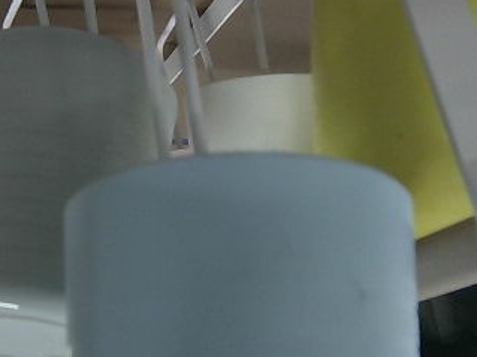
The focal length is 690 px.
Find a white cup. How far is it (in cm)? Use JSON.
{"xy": [239, 284], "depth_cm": 10.3}
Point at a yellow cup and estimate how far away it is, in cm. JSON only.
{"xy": [376, 108], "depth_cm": 19.3}
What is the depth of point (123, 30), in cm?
35.9
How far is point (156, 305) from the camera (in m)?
0.106
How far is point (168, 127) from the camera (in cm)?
21.7
